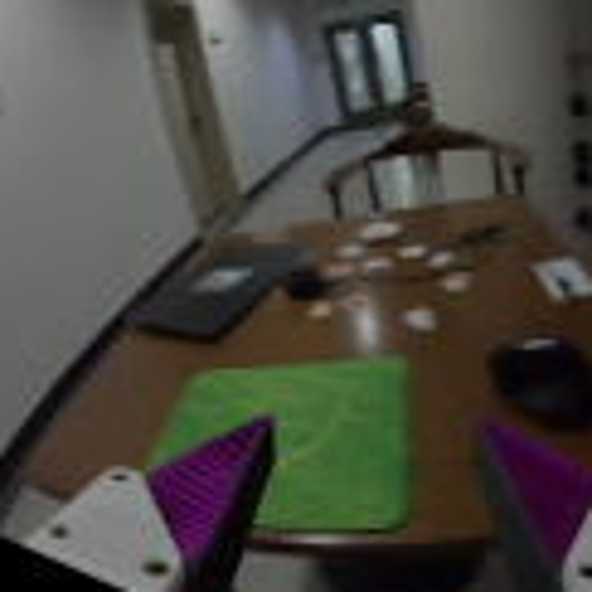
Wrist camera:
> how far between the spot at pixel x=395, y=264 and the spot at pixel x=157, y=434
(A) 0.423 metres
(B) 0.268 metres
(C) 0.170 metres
A
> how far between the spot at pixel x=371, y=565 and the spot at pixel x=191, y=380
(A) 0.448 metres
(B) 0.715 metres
B
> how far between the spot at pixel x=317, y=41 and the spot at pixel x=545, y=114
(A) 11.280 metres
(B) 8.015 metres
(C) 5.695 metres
C
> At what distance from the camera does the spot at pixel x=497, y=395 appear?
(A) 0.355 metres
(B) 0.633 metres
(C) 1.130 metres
A
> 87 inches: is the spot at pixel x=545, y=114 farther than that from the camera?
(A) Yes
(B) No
B
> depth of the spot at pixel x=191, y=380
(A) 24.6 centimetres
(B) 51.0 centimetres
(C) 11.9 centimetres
B
